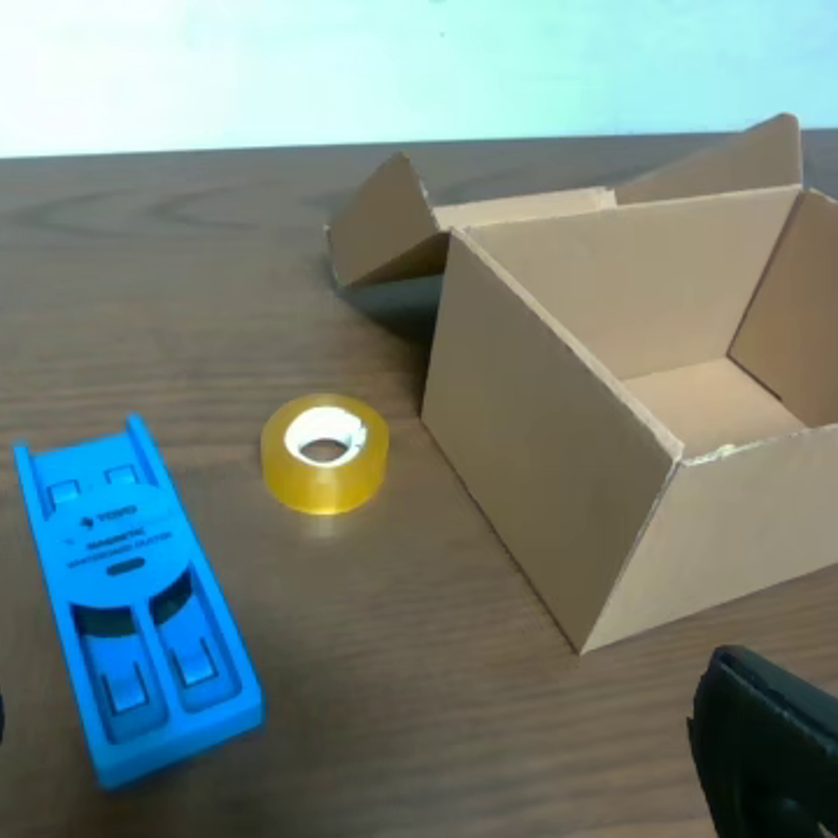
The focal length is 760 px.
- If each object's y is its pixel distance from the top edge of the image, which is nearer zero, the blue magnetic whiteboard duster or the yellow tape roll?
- The yellow tape roll
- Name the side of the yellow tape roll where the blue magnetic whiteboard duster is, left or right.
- Left
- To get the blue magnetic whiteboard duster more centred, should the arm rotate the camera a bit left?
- Yes
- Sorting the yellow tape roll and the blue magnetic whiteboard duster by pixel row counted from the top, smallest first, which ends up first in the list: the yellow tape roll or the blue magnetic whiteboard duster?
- The yellow tape roll
